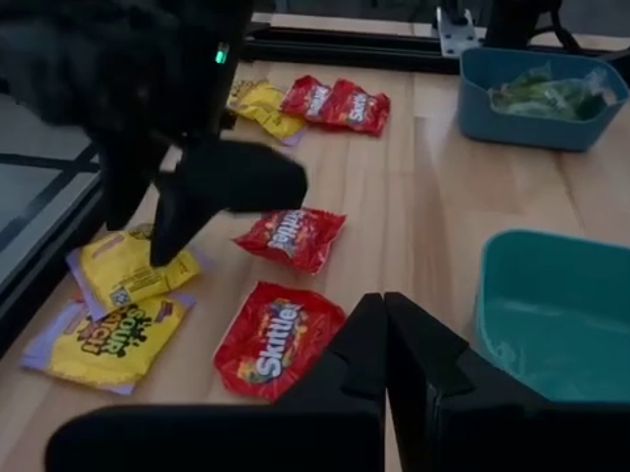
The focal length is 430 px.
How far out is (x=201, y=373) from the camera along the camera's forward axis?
0.254m

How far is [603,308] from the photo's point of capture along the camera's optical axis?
0.262 metres

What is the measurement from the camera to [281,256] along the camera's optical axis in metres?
0.296

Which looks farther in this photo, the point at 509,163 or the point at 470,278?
the point at 509,163

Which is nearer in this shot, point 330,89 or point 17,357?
point 17,357

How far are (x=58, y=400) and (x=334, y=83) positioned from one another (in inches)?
16.86

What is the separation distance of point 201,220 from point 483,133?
0.297 metres

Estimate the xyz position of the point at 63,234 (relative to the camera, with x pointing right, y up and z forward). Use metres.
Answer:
(-0.182, 0.001, 0.316)

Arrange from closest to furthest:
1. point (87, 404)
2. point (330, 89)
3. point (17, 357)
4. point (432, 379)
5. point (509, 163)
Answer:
point (432, 379)
point (87, 404)
point (17, 357)
point (509, 163)
point (330, 89)

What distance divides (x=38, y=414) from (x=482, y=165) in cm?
38.7

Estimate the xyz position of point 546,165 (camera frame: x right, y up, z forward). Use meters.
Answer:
(0.223, 0.068, 0.397)

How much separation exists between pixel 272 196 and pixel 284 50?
410mm

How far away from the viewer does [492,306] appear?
275 millimetres

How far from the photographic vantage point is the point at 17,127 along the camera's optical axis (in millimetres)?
2047

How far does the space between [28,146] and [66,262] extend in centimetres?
200.1

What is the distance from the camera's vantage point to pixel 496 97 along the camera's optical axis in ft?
1.417

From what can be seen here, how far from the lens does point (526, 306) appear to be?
0.275 m

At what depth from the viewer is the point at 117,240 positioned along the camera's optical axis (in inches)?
12.29

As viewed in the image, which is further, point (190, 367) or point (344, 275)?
point (344, 275)

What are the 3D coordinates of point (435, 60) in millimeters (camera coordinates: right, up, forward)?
(153, 223, 534)

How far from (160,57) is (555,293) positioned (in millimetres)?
269

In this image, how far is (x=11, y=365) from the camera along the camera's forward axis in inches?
10.28

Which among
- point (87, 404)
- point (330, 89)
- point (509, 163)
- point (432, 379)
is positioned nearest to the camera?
point (432, 379)
